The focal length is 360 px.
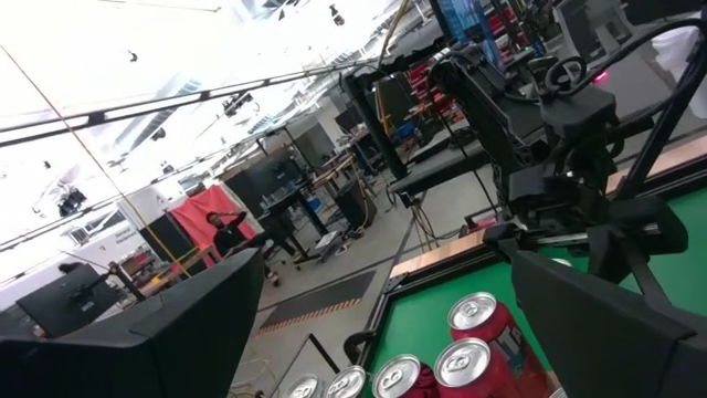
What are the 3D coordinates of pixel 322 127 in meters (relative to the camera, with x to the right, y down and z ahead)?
(-0.502, -1.082, 5.199)

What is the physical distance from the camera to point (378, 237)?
4.19 meters

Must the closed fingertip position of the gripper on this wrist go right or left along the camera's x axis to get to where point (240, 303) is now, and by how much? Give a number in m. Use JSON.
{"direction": "left", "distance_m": 0.039}

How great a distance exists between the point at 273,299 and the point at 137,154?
8.317 feet

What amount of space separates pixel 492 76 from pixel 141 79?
4075 mm

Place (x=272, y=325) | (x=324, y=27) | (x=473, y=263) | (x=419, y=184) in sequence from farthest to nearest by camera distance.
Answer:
1. (x=324, y=27)
2. (x=272, y=325)
3. (x=419, y=184)
4. (x=473, y=263)

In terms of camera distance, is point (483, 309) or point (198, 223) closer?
point (483, 309)

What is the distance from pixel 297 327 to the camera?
3.24 m

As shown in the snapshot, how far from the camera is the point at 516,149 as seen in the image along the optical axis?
46.3 cm

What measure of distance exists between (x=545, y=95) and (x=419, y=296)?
53.0cm

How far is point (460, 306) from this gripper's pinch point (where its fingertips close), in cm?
30.7

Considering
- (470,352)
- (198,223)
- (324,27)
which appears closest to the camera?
(470,352)

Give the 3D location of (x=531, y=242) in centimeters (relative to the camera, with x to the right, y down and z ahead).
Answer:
(19.7, 4.5, 40.2)

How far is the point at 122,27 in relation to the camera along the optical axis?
322.4 cm

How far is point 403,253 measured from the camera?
335.6cm

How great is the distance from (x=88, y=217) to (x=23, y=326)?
2248mm

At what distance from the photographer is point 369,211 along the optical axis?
15.834 ft

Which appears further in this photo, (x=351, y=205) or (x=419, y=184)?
(x=351, y=205)

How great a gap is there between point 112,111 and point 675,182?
11.546 feet

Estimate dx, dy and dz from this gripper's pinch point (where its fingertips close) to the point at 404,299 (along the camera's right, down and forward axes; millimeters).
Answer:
(101, 204, 717)

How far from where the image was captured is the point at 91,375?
0.05 metres

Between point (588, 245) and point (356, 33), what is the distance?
17.169ft

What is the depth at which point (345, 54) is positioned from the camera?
508.7 cm

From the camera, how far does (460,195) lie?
3.70 m

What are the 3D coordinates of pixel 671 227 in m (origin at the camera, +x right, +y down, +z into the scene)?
(0.267, 0.021, 0.300)

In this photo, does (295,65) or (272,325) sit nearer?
(272,325)

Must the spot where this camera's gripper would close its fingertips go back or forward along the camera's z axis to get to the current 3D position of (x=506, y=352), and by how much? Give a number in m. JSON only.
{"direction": "forward", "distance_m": 0.231}
